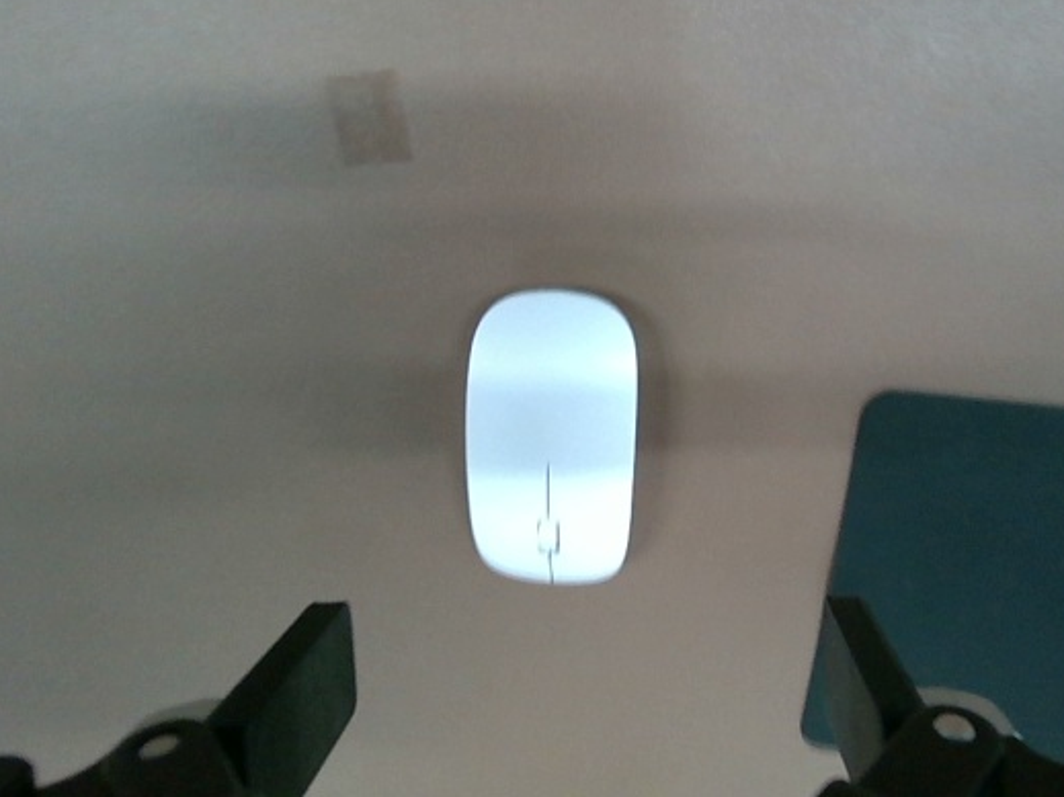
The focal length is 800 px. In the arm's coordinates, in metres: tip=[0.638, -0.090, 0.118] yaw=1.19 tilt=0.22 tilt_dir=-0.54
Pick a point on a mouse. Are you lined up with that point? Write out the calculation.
Mouse: pixel (554, 435)
Where the gripper would land: (622, 395)
Offset right in the image ≈ -0.024 m
Offset up in the image ≈ -0.014 m
Image right, in the arm's axes = (cos(yaw), sin(yaw)) = (cos(1.19), sin(1.19)) = (0.372, 0.928)
Image up, in the arm's axes = (-sin(yaw), cos(yaw)) = (-0.928, 0.372)
Move = offset right * image right + offset up * image up = -0.024 * (0.372, 0.928) + (-0.014) * (-0.928, 0.372) = (0.004, -0.027) m
New position = tip + move = (0.638, -0.090) + (0.004, -0.027) = (0.642, -0.117) m
Distance to move = sqrt(0.004^2 + (-0.027)^2) = 0.027 m
Lined up (within 0.02 m)? 0.027 >= 0.02, so no
